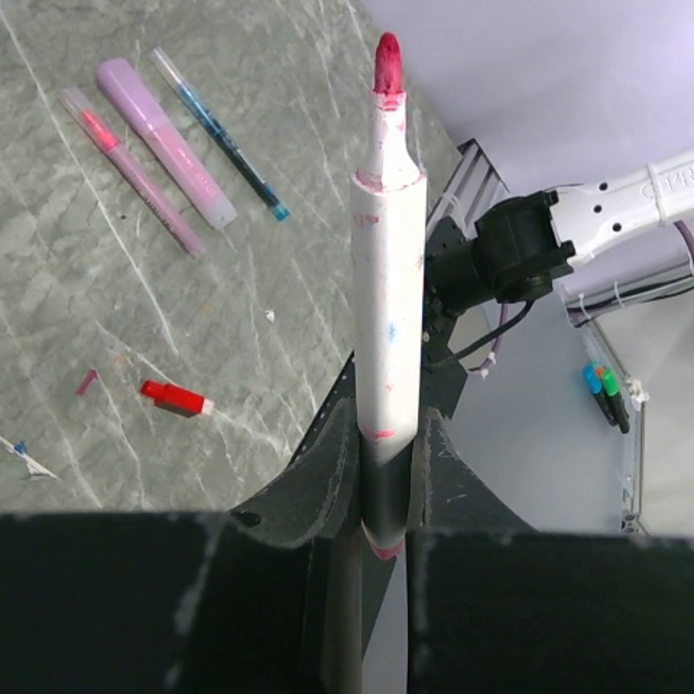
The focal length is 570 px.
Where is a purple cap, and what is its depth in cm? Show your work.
Position in the image: (122, 86)
Opposite edges: (116, 108), (145, 84)
Size in pixels = √((145 − 116)² + (108 − 84)²) = 38 px
Physical size ≈ 2.4 cm
Distance from the camera = focal length × physical size / size in pixels = 570 × 2.4 / 38 = 36.0 cm
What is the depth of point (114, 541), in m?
0.033
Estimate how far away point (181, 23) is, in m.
0.423
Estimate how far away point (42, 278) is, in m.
0.296
